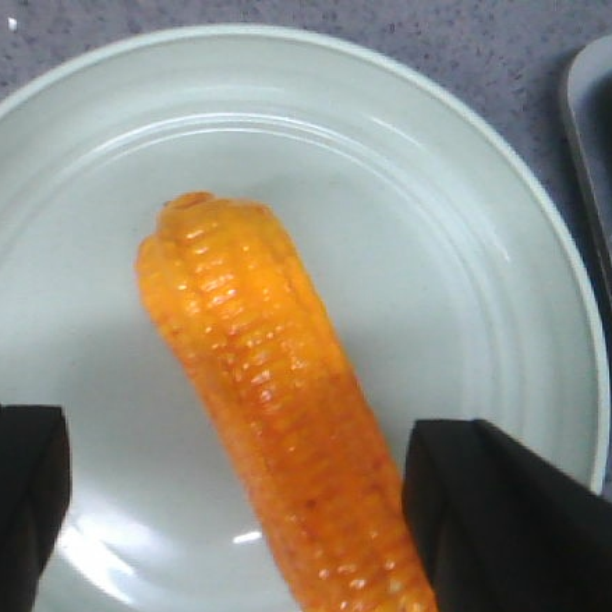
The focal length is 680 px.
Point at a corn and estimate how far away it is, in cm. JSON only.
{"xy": [229, 296], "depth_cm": 16.5}
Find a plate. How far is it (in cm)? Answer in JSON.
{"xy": [442, 261], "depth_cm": 21.4}
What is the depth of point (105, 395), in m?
0.20
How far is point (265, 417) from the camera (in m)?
0.16
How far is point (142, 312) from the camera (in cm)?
20.7
